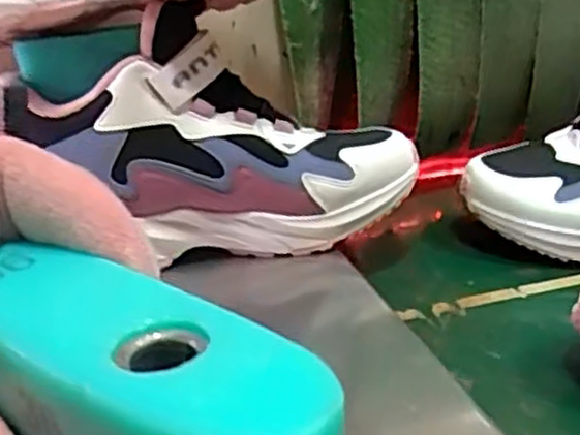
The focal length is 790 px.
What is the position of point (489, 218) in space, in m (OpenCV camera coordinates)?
(0.133, 0.001, 0.526)

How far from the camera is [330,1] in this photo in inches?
21.51

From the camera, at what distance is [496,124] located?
2.029ft

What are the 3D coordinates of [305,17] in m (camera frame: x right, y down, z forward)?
(0.011, -0.135, 0.540)

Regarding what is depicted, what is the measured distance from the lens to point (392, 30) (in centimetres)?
56.5

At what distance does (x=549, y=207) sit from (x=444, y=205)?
11.3 cm

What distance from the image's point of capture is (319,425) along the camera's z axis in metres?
0.10

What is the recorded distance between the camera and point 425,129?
0.62 metres

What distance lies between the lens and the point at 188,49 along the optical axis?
0.45 m

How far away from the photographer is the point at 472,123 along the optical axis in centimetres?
61.6

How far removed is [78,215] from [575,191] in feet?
1.37

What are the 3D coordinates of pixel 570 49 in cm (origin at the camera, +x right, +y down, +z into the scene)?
(21.8, -13.0, 61.7)

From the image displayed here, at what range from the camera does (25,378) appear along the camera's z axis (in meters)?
0.13

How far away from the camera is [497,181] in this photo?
52.5cm
